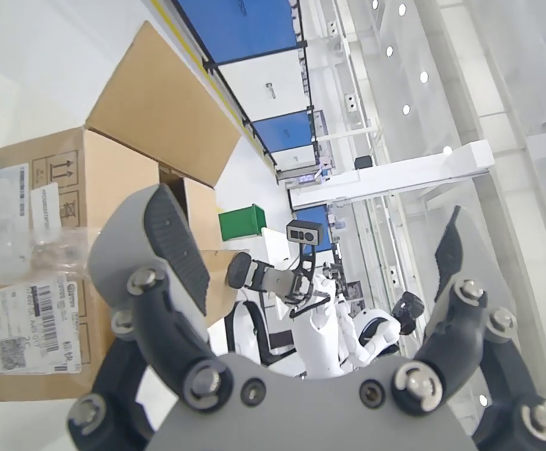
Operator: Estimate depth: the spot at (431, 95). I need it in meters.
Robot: 4.86 metres
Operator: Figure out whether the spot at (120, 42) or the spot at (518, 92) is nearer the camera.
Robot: The spot at (120, 42)
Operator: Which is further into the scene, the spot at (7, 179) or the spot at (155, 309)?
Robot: The spot at (7, 179)
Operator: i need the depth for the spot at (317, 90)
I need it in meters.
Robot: 5.91 metres
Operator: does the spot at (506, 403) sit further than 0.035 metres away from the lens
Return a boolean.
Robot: True
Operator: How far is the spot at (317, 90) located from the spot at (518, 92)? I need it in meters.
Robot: 3.77 metres
